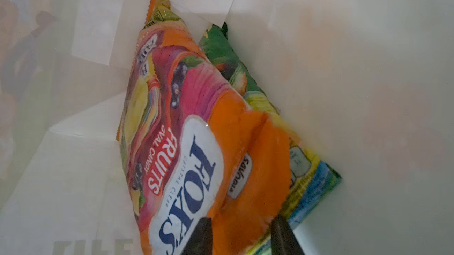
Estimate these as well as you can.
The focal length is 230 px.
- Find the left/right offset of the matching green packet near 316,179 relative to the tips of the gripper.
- right 4.3cm
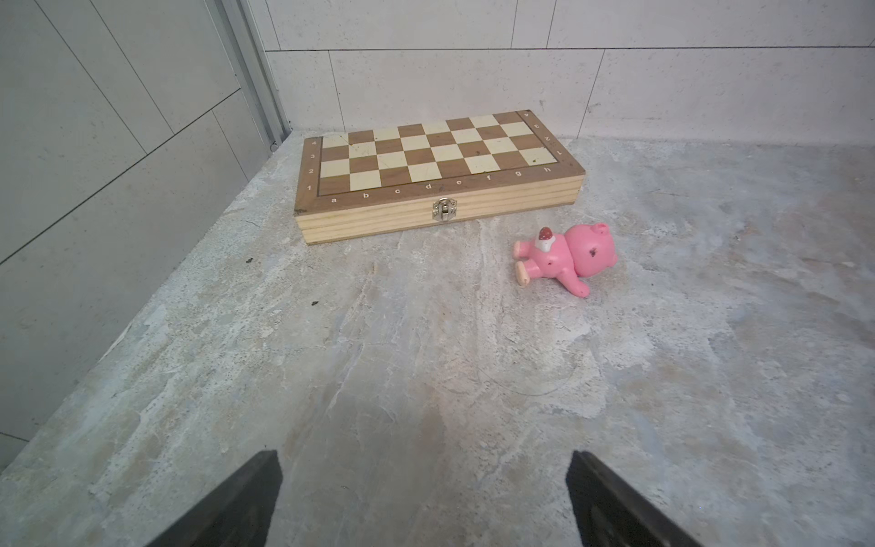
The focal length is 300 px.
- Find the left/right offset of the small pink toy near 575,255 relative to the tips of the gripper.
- right 10.4cm
